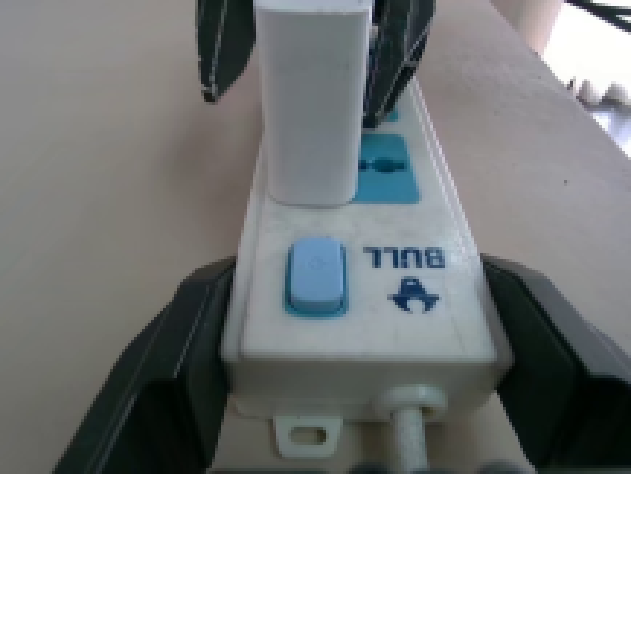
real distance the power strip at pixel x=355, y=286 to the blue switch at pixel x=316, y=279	0.4 inches
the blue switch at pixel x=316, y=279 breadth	0.5 inches
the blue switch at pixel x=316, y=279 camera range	3.2 inches
